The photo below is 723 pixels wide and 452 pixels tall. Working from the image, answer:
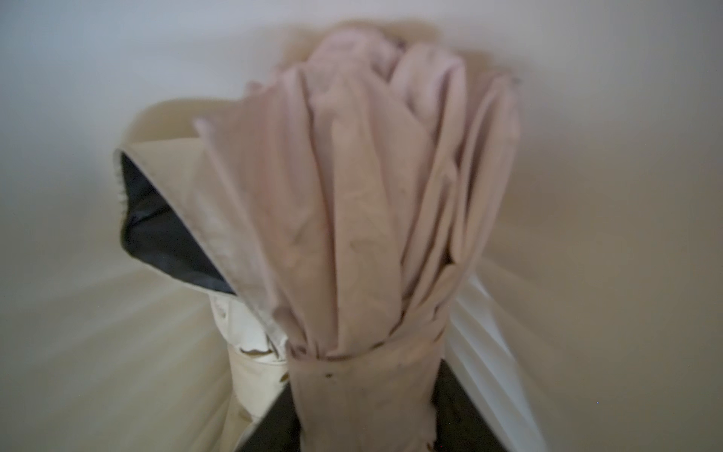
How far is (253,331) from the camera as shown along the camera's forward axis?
0.466 ft

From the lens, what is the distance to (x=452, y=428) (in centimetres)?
6.7

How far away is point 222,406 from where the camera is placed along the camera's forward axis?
17.6 centimetres

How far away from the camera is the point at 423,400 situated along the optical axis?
7.3 centimetres

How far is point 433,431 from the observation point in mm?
79

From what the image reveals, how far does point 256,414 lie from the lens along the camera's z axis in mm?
168

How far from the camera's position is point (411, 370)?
0.222ft

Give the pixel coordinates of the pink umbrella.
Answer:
(364, 234)
